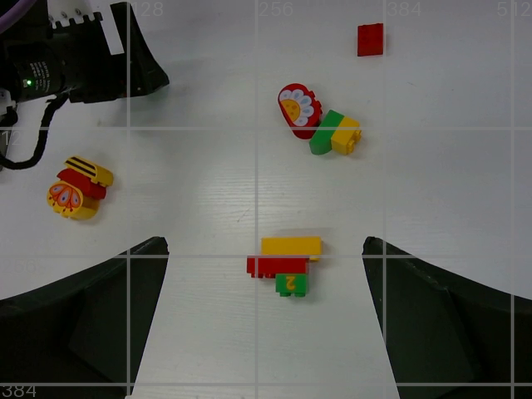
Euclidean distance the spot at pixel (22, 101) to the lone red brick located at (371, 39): 0.382 meters
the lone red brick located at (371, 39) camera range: 0.399 meters
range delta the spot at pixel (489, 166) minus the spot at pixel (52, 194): -0.093 meters
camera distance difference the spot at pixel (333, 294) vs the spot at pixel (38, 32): 0.069 meters
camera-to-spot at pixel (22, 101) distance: 0.297 meters
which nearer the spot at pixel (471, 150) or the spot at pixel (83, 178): The spot at pixel (471, 150)
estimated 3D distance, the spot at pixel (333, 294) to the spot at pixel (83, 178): 0.351 meters
